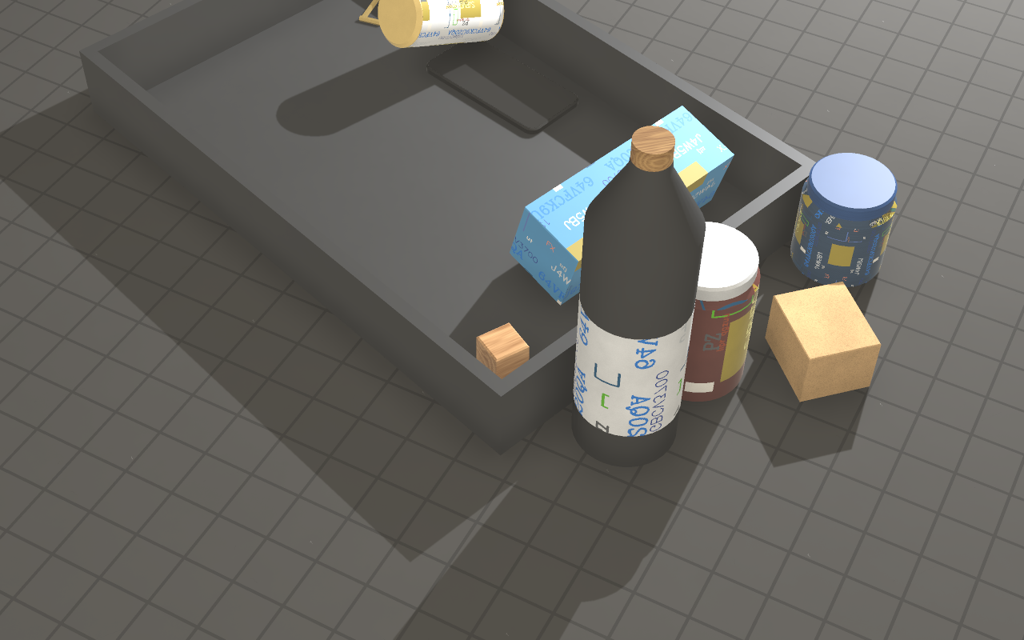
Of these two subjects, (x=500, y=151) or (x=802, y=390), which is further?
(x=500, y=151)

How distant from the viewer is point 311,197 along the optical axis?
1463 mm

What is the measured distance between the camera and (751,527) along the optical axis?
1.21 meters

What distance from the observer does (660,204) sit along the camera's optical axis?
1.07m

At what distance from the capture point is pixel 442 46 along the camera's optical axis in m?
1.62

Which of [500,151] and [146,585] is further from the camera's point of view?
[500,151]

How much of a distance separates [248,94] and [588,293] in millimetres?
580

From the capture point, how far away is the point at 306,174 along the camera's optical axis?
1484 millimetres

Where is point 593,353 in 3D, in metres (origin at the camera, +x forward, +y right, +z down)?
(1.172, 0.062, 0.025)

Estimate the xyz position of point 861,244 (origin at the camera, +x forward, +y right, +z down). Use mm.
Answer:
(1346, 306, -66)

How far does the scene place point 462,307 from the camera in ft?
4.49

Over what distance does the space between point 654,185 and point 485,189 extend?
431 mm

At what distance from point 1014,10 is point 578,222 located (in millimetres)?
657

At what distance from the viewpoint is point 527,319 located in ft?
4.46

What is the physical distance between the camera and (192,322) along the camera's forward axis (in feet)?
4.45

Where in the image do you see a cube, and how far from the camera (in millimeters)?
(502,350), 1289 millimeters

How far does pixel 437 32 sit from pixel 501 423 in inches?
18.93

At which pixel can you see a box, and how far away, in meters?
(822,341), 1.274 meters

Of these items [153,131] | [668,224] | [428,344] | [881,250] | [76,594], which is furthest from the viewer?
[153,131]
